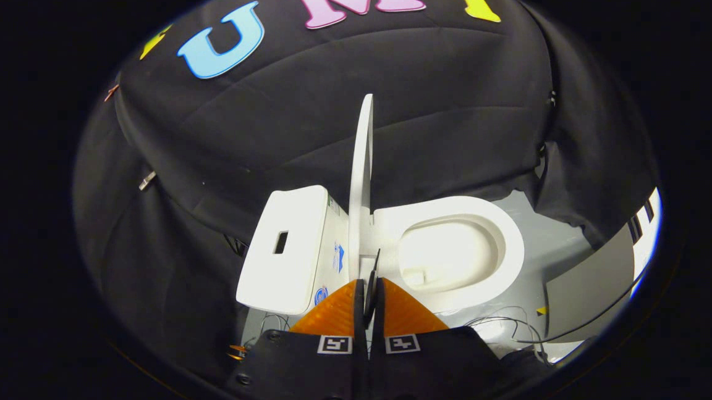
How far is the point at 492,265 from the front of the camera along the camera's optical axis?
0.433 meters

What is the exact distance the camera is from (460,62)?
424 millimetres

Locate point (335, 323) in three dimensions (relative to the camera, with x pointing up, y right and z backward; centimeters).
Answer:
(-7.1, -1.2, -8.4)

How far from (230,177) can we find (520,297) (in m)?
1.420

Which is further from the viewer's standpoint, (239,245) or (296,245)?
(239,245)

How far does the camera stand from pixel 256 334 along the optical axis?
0.871 m

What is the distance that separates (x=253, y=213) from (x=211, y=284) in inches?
25.34

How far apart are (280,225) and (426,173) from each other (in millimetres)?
603

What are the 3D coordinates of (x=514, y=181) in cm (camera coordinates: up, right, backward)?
(13.0, 90.9, -90.5)

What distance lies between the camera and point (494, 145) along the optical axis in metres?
0.688

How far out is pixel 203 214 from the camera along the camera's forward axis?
79.9 cm

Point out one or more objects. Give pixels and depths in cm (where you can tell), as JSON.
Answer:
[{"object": "tank", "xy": [283, 250], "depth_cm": 44.3}, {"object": "grey floor", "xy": [543, 250]}, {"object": "grey panel", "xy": [586, 287]}]

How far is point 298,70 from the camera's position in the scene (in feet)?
1.461

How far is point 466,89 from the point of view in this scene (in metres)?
0.502

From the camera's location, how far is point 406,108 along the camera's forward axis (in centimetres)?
57.2

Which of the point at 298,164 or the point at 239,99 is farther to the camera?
the point at 298,164

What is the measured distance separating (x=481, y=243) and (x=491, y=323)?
1.711 feet
